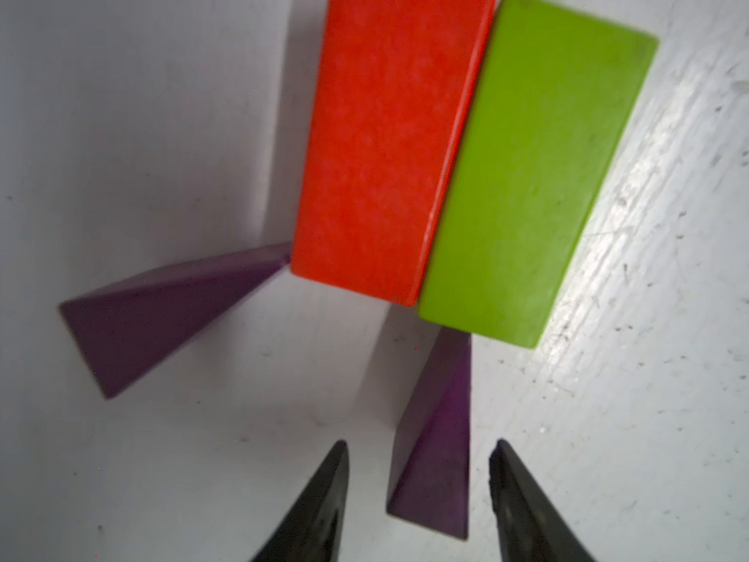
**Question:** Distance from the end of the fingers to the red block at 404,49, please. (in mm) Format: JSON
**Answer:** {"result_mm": 96}

